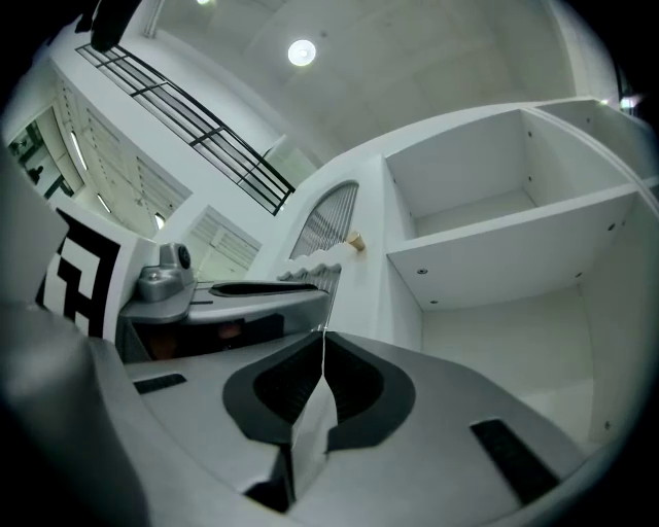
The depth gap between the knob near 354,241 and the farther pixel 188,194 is 107 centimetres.
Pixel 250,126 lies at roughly 230 centimetres from the camera.
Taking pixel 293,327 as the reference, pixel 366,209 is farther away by 16 centimetres.
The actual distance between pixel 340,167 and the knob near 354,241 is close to 161 centimetres.
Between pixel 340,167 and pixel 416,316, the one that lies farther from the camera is pixel 340,167.
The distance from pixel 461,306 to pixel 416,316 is 11 centimetres.
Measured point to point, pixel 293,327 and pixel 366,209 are 22 centimetres apart.
